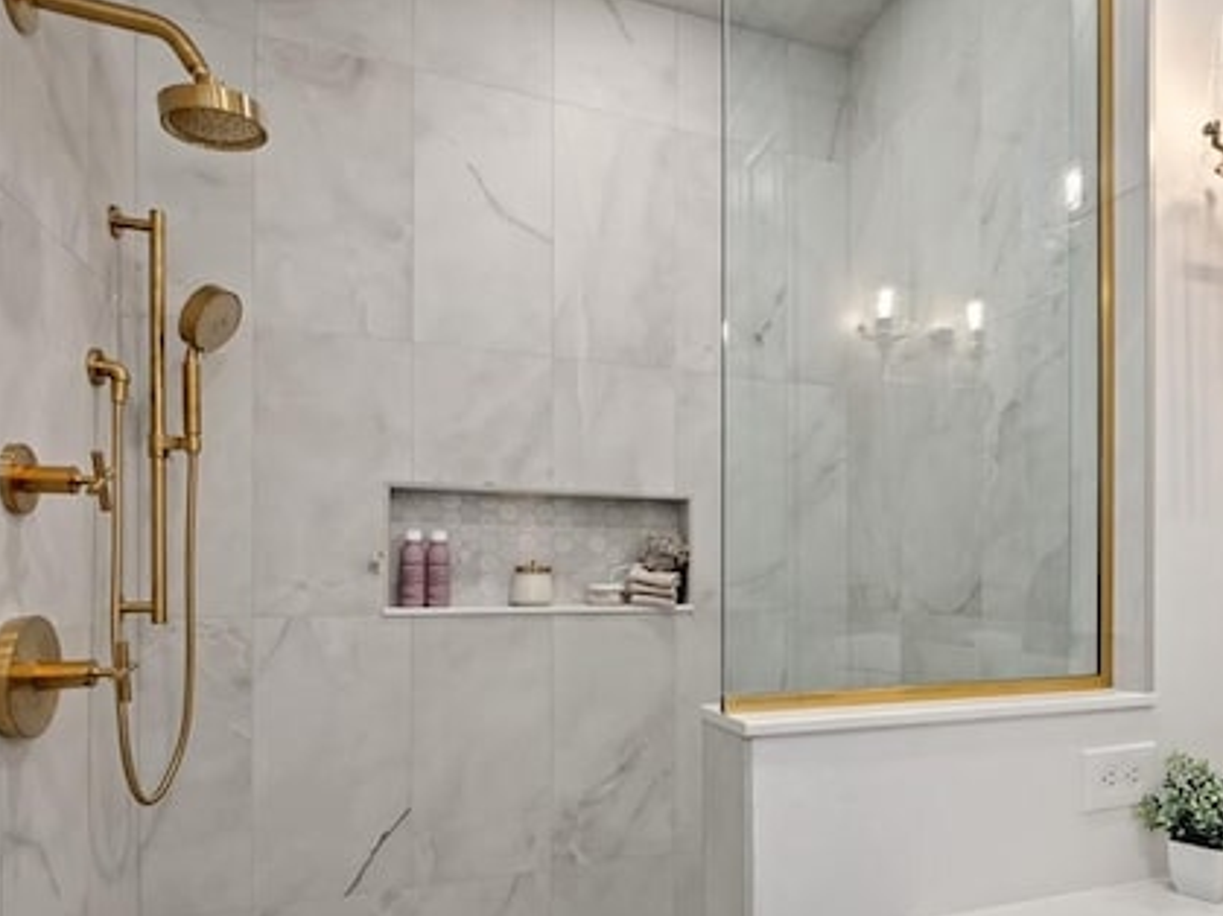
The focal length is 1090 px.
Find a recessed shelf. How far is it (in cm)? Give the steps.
Location: (541, 611)
Edges: (383, 611), (693, 611)
Size in the image = 693 - 383 = 310 px
Physical size: about 55.1 cm
Distance from the camera = focal length * physical size / size in the image = 1090 * 55.1 / 310 = 193.7 cm
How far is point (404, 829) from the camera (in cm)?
181.8
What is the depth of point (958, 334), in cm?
133.0
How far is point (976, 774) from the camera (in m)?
1.18
